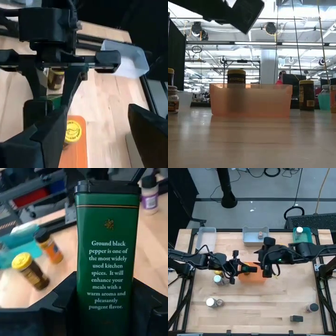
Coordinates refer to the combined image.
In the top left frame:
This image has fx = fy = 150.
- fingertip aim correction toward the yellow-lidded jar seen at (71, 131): left by 1.4 inches, then down by 6.0 inches
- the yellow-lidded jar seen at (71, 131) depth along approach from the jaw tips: 6.7 inches
